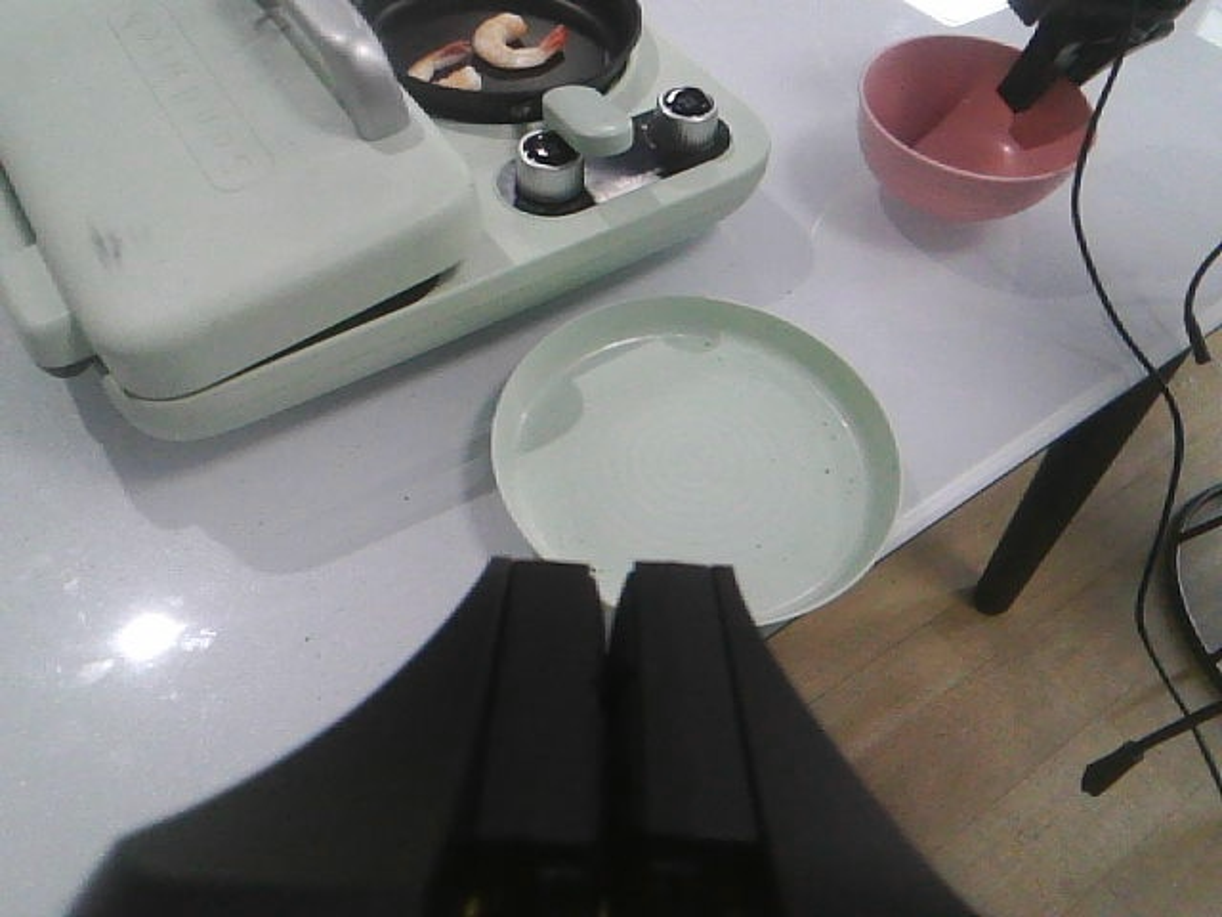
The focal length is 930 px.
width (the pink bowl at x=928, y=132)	13.1 centimetres
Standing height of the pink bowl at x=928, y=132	6.3 centimetres
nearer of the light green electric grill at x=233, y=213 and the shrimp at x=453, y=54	the light green electric grill
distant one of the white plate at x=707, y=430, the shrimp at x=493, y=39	the shrimp
